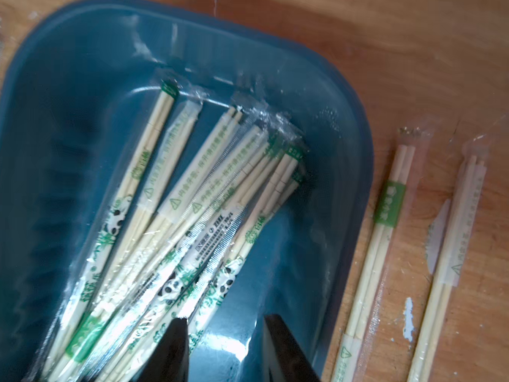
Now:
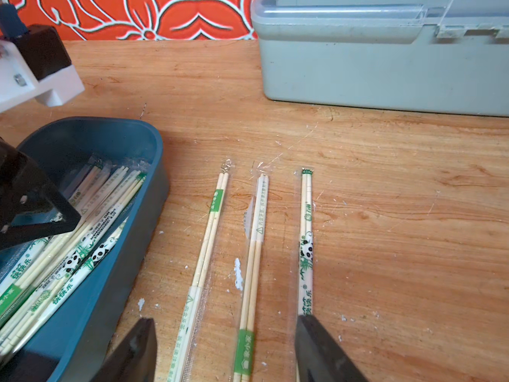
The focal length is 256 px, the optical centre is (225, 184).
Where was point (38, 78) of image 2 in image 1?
moved
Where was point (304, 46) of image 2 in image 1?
hidden
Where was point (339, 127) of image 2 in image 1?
hidden
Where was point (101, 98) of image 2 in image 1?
hidden
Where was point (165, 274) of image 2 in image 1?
hidden
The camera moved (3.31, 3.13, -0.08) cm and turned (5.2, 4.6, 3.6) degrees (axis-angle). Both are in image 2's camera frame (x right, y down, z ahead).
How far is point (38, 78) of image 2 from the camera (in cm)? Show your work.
Same point in image 1: it moved, so can't triangulate
Depth by eye ≈ 18.0 cm
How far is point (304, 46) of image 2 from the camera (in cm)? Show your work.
Same point in image 1: hidden, so can't triangulate
Depth by eye ≈ 28.4 cm
